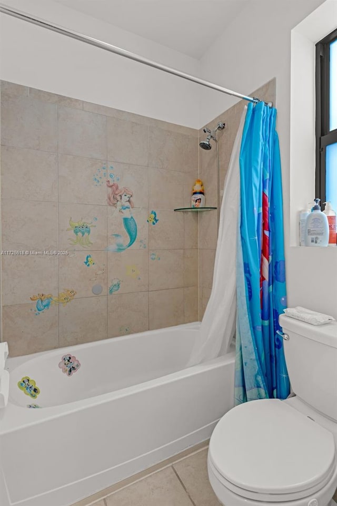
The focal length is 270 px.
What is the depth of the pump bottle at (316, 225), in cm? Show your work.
Edges: (317, 198), (316, 246)
Real span ≈ 24.8 cm
Span in pixels = √((317 - 316)² + (246 - 198)²) = 48 px
Distance from the camera = focal length · real span / span in pixels = 270 · 24.8 / 48 = 139.5 cm
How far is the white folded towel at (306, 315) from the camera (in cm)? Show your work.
Edges: (285, 308), (332, 323)
Real span ≈ 22.8 cm
Span in pixels = √((332 - 285)² + (323 - 308)²) = 49 px
Distance from the camera = focal length · real span / span in pixels = 270 · 22.8 / 49 = 125.6 cm
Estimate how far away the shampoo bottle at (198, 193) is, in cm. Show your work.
Edges: (198, 178), (197, 208)
Real span ≈ 23.9 cm
Span in pixels = √((198 - 197)² + (208 - 178)²) = 30 px
Distance from the camera = focal length · real span / span in pixels = 270 · 23.9 / 30 = 215.1 cm
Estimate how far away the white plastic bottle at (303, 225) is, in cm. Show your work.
Edges: (306, 209), (300, 246)
Real span ≈ 20.8 cm
Span in pixels = √((306 - 300)² + (246 - 209)²) = 37 px
Distance from the camera = focal length · real span / span in pixels = 270 · 20.8 / 37 = 151.8 cm
